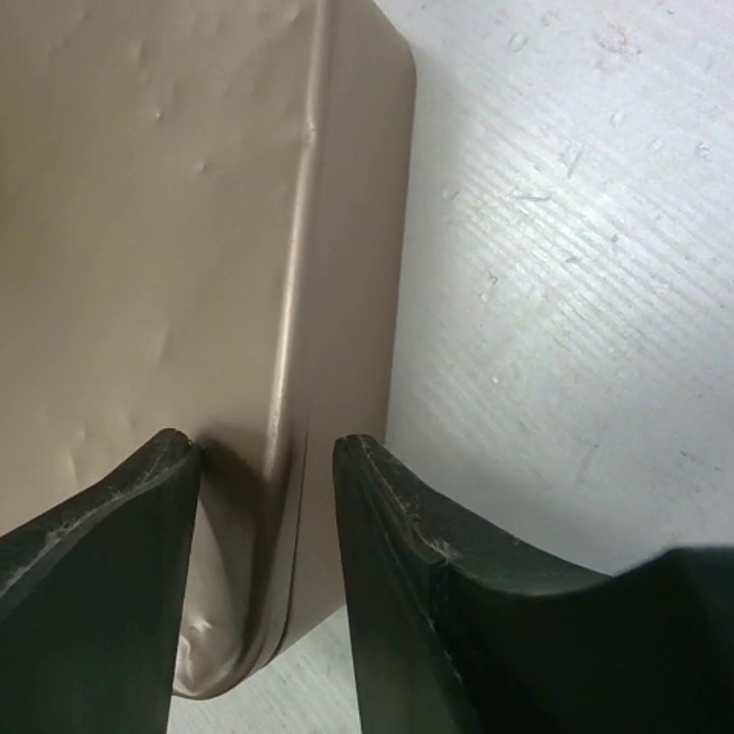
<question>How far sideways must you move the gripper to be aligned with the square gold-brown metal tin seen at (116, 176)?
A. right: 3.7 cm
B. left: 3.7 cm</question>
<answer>B</answer>
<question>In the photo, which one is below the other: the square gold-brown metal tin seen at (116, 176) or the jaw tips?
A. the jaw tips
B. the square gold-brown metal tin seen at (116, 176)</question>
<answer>A</answer>
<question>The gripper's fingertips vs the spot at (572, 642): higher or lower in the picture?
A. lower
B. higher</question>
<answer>B</answer>
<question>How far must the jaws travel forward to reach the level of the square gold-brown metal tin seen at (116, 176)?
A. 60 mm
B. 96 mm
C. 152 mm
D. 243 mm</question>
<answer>A</answer>
